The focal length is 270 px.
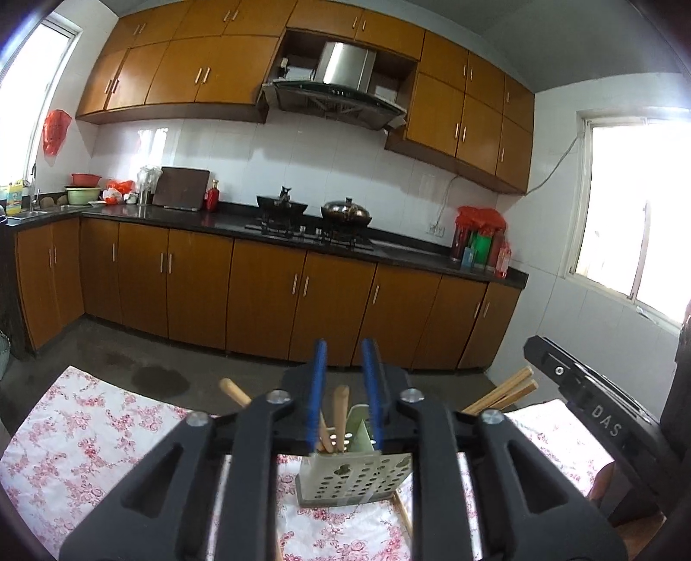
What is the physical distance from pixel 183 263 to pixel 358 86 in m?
1.459

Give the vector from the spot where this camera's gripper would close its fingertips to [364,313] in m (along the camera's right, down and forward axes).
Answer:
(0.116, 0.146, 1.346)

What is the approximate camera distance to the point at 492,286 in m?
1.577

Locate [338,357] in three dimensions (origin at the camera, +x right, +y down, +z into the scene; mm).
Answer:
(-33, 448, 1534)

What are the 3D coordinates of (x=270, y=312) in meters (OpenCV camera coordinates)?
(-0.396, 0.164, 1.380)

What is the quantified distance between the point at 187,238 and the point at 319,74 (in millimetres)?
1249

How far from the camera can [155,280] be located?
1210 millimetres

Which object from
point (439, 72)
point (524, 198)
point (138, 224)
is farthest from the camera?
point (524, 198)

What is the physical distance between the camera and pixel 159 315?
127.2 cm

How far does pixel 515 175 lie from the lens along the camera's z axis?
159.9cm

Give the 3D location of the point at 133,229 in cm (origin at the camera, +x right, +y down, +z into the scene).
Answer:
(-116.7, -29.0, 110.7)

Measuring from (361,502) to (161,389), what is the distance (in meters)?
1.211

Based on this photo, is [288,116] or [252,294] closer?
[252,294]

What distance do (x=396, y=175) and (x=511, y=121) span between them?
1.074 meters

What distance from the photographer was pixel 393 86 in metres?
1.623

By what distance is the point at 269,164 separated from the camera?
5.483ft

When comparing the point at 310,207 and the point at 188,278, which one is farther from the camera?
the point at 310,207

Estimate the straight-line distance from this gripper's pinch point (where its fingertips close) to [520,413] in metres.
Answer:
0.634

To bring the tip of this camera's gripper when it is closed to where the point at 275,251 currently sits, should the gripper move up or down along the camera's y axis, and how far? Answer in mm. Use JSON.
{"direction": "up", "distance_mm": 184}

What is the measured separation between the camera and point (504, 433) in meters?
0.056

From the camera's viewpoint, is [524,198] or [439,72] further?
[524,198]

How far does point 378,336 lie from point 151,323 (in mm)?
1383

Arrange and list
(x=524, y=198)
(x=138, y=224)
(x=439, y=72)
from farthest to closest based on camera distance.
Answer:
1. (x=524, y=198)
2. (x=439, y=72)
3. (x=138, y=224)

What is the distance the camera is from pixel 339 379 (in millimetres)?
1501

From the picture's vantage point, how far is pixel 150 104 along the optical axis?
1.057 metres

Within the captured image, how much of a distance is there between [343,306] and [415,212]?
3.259 feet

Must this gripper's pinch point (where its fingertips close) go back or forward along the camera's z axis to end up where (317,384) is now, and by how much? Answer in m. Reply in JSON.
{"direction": "back", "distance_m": 0.042}
